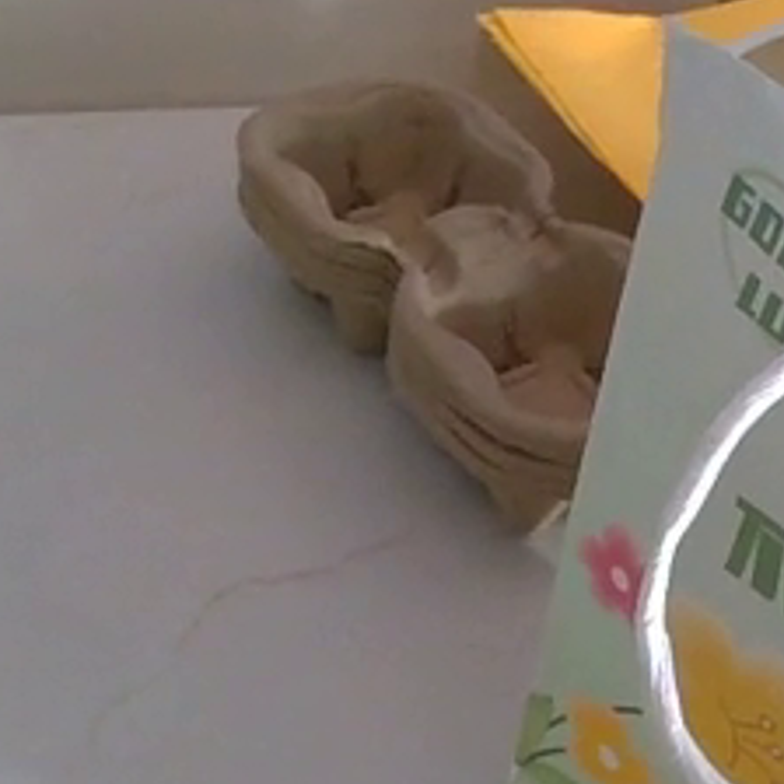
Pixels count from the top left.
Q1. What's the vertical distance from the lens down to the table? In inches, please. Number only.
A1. 13.8

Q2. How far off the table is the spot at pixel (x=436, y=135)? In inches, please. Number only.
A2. 2.3

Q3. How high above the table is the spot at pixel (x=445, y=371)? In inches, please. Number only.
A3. 2.5

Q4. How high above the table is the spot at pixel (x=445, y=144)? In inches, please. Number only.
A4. 2.3

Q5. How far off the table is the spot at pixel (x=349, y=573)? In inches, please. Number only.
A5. 0.0

